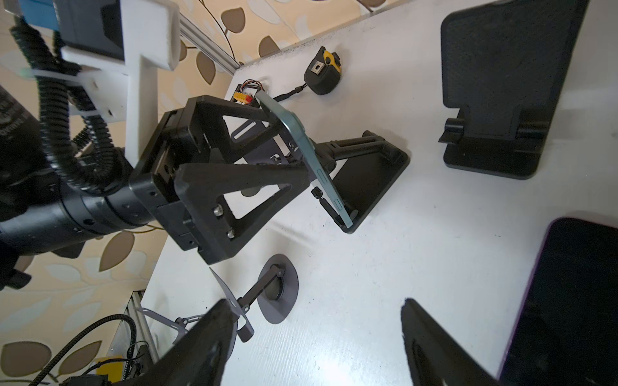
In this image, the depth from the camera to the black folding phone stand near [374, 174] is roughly 27 centimetres.
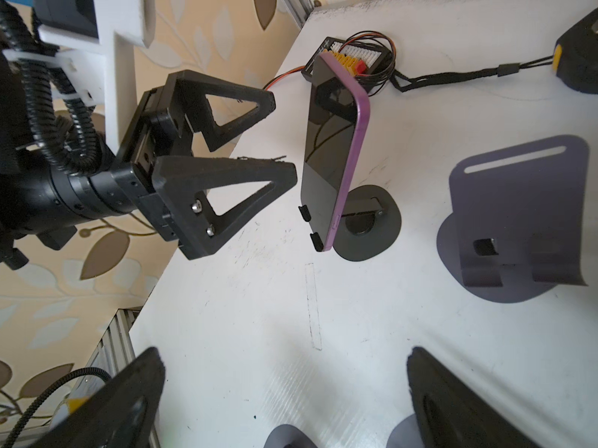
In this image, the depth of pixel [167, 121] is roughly 17 centimetres.
